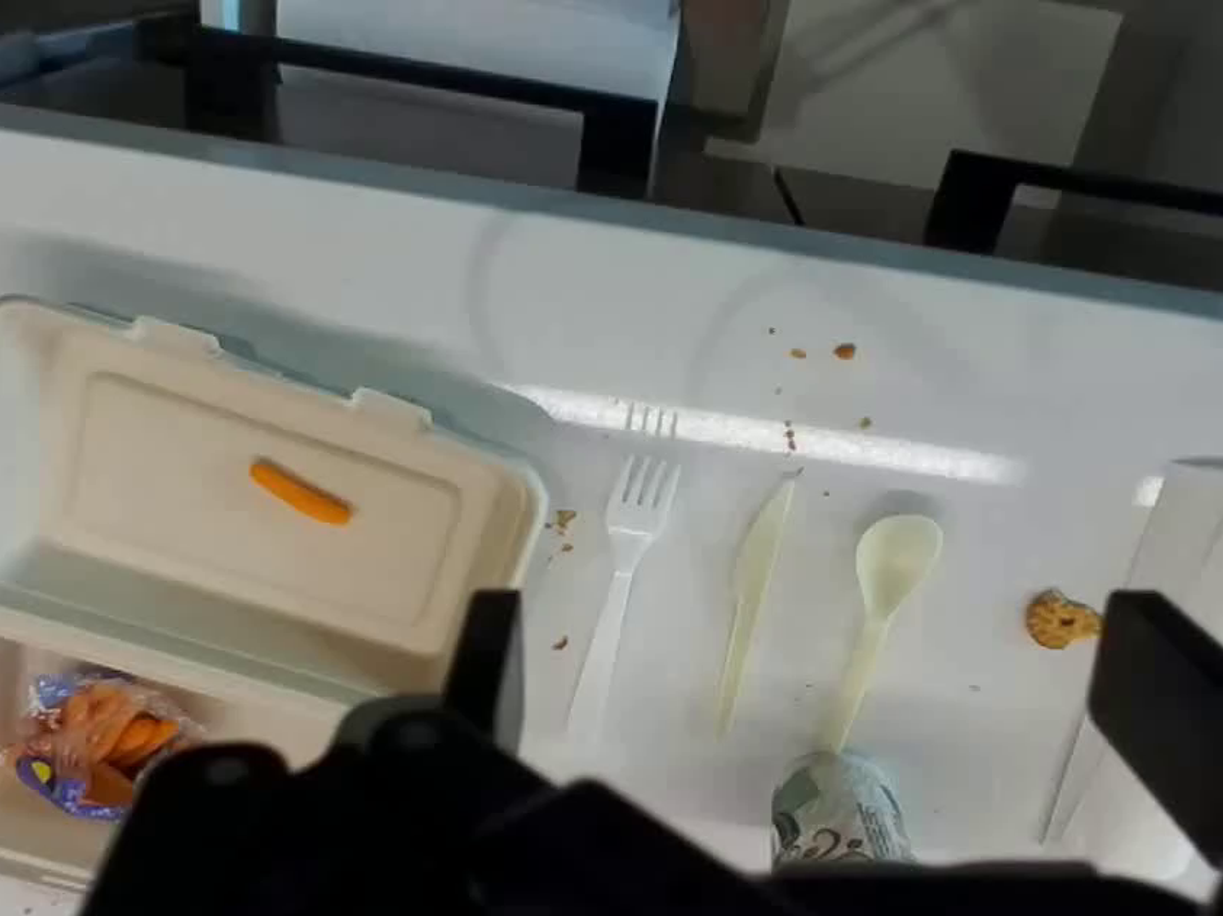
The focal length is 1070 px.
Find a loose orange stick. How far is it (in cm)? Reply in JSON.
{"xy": [301, 495], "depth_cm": 46.0}
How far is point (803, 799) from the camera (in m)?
0.518
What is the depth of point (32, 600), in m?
0.467
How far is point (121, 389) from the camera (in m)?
0.441
